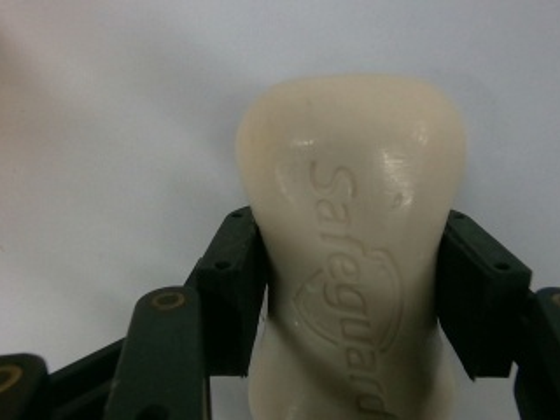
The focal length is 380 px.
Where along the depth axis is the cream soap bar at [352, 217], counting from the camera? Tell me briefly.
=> Somewhere near 7.4 cm.
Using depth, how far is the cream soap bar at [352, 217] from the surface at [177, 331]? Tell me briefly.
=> My estimate is 3.7 cm.
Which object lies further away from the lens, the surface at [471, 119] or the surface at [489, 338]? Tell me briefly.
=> The surface at [471, 119] is the more distant one.
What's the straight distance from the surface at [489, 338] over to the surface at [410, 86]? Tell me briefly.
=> Roughly 5.3 cm.
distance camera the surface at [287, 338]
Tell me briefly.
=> Looks like 8.1 cm.
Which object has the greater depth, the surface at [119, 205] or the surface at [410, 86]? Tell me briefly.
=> The surface at [119, 205], I'd say.
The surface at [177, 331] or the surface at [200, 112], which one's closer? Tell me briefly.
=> The surface at [177, 331] is closer.
